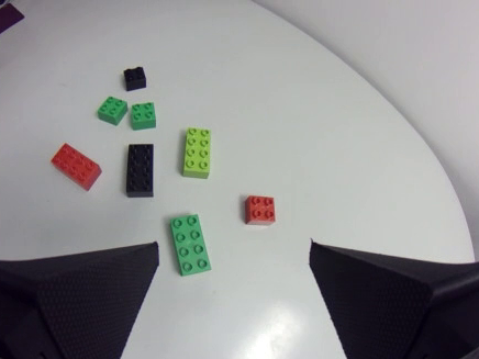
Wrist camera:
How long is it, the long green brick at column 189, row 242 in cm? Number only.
6.4

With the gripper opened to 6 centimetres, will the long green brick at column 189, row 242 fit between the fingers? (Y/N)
Y

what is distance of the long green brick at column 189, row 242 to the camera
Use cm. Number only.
25.6

